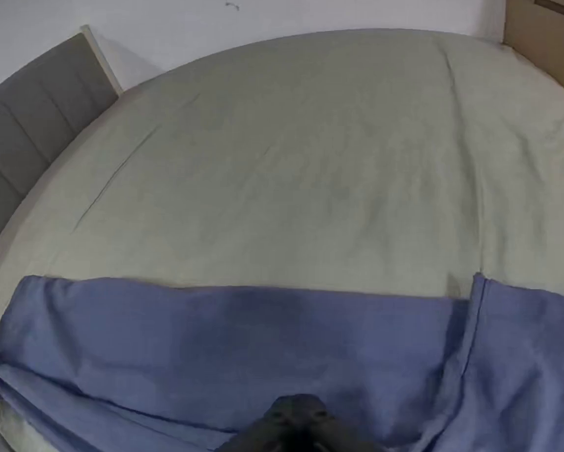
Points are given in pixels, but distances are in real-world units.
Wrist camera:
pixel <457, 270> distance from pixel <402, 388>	9.5cm.
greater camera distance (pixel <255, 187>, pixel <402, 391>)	Pixel <255, 187>.
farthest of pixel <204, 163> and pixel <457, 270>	Pixel <204, 163>.
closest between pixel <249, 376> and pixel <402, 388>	Pixel <402, 388>.
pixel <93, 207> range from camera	36.1cm.
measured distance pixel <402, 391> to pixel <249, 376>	9.2cm.
